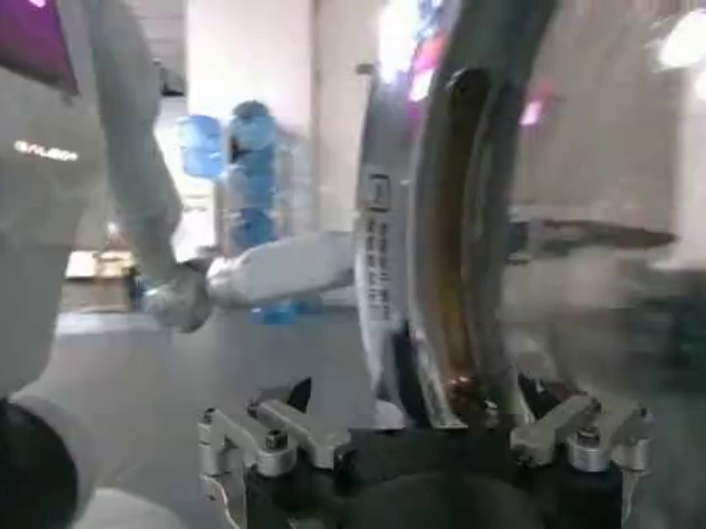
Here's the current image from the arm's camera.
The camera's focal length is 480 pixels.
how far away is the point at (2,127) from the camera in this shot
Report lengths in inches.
10.9 inches
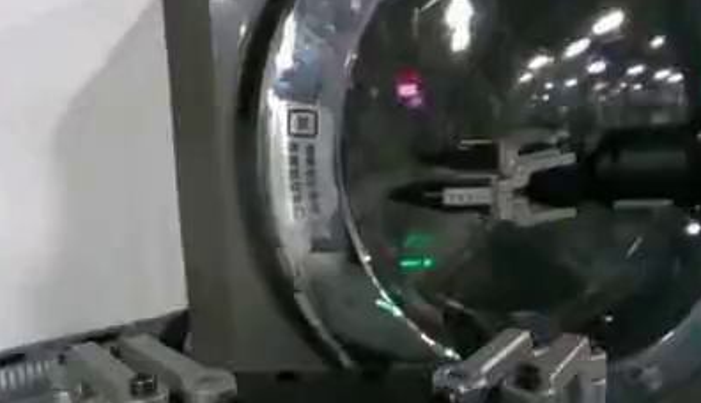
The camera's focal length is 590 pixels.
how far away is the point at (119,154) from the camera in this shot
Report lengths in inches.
45.5 inches
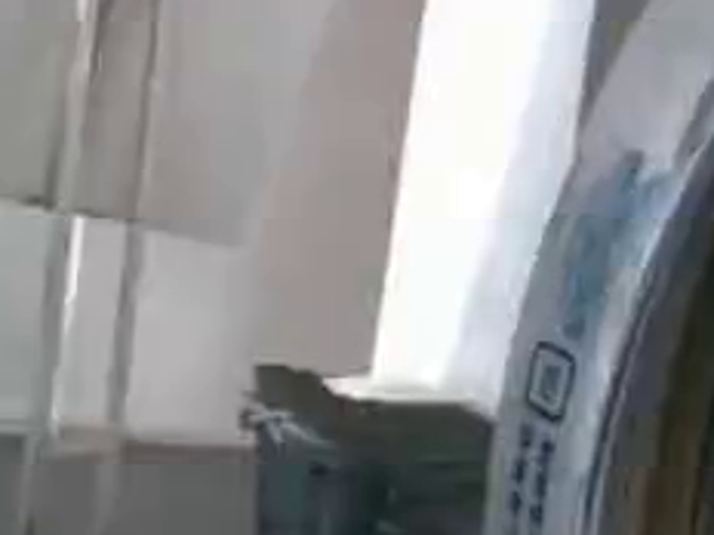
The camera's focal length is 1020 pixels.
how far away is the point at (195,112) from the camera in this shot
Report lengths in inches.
58.1 inches
